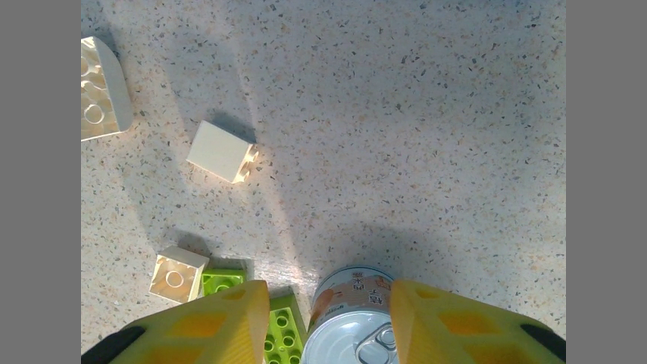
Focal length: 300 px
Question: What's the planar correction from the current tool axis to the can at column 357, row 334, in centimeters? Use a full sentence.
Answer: Move 2 cm to the right and 8 cm down to align with the can at column 357, row 334.

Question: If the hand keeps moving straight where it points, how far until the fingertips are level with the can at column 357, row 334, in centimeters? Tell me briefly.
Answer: Estimated 5 cm.

